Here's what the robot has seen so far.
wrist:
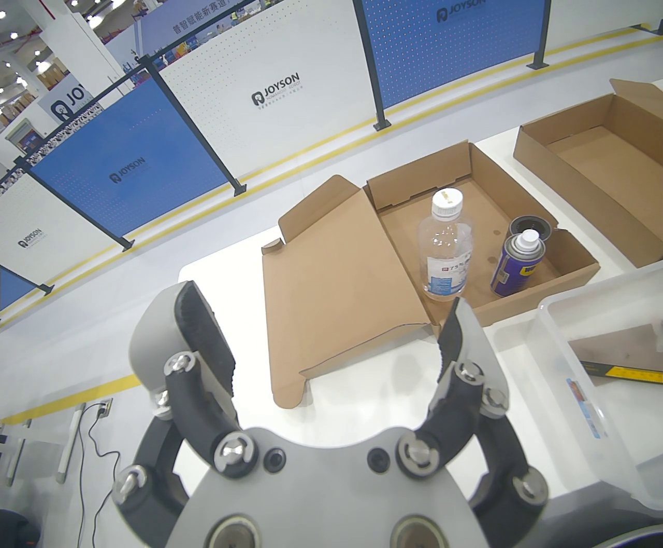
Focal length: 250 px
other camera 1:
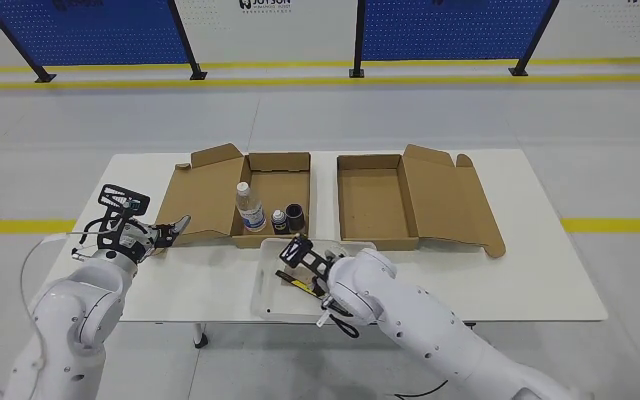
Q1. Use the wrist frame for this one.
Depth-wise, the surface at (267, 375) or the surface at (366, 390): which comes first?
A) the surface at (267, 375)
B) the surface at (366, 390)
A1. B

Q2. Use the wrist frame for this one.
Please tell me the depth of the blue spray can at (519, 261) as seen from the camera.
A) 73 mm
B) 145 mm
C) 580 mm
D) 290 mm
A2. D

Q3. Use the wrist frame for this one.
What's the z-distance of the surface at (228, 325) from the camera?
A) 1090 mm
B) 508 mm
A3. B

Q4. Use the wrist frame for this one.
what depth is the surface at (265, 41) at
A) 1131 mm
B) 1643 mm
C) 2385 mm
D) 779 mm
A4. B

